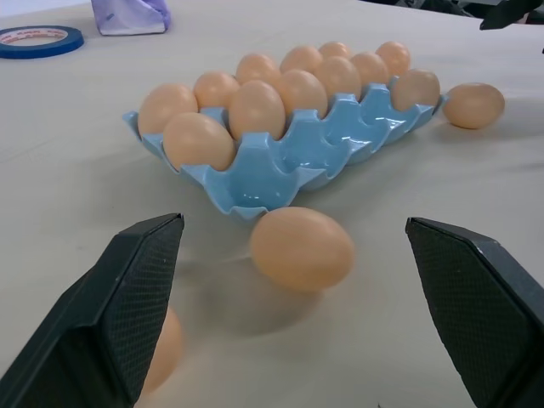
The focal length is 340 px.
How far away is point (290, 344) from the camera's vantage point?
0.132 meters

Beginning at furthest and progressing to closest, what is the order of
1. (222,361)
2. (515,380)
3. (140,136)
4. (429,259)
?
(140,136) → (222,361) → (429,259) → (515,380)

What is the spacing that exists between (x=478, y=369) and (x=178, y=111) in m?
0.196

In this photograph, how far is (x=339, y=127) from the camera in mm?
221

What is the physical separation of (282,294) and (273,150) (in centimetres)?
8.8

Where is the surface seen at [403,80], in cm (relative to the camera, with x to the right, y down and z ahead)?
(10.4, -9.8, 25.9)

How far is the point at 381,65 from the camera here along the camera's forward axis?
0.269 m

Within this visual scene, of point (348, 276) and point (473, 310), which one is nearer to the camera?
point (473, 310)

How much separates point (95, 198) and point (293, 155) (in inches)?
5.00

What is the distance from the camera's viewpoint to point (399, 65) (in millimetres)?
300

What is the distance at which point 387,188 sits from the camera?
0.218 metres

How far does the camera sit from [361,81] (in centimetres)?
26.1

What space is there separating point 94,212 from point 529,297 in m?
0.207

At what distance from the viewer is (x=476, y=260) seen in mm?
69

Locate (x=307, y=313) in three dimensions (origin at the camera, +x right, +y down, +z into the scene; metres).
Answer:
(0.016, 0.047, 0.144)

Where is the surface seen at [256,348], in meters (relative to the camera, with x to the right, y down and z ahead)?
(-0.006, 0.056, 0.131)

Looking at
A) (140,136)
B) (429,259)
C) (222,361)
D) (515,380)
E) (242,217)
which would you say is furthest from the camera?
(140,136)

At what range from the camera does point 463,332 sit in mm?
73

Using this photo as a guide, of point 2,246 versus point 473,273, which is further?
point 2,246

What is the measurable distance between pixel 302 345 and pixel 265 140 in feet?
0.379

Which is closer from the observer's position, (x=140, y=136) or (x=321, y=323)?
(x=321, y=323)

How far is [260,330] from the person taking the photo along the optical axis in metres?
0.138

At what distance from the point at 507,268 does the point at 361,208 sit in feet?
0.447
